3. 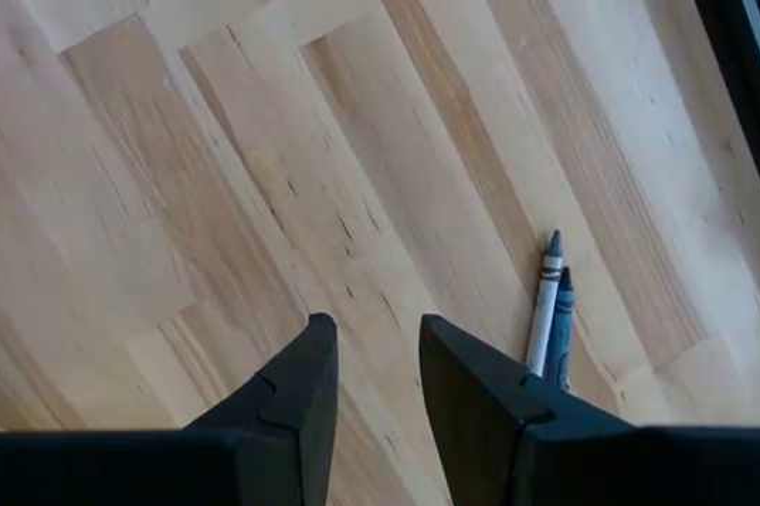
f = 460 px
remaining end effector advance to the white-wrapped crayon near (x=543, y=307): 107 mm
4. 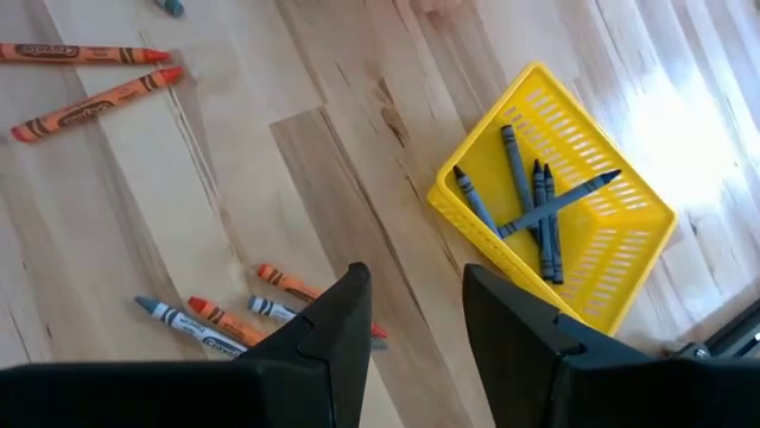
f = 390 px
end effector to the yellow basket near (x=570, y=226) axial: 188 mm
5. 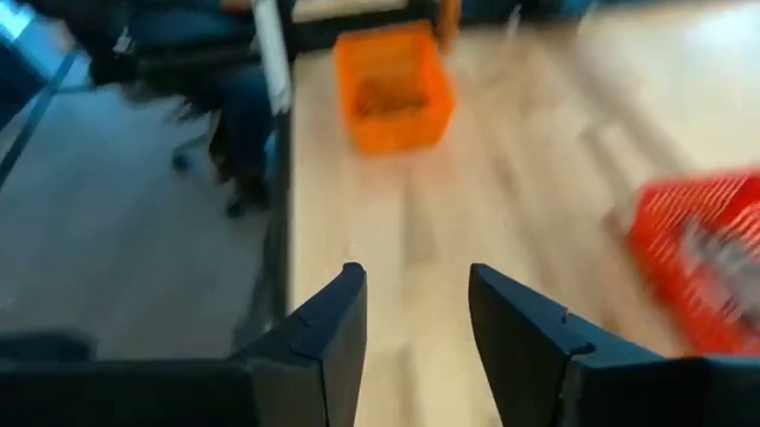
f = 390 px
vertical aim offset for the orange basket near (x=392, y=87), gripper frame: Up by 35 mm
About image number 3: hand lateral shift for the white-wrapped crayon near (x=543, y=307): Right by 89 mm
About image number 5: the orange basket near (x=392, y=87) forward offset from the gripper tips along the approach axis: 406 mm
